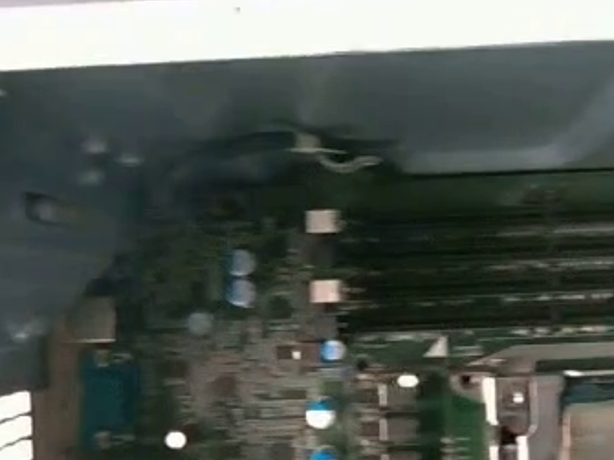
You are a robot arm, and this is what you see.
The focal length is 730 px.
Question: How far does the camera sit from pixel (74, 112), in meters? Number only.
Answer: 0.148

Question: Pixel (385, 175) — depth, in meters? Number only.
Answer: 0.225

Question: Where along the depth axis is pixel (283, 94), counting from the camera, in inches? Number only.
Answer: 5.9

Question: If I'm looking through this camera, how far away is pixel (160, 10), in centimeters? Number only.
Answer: 8.1

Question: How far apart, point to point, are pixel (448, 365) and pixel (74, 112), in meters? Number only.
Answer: 0.130

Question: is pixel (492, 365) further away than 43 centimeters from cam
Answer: Nope

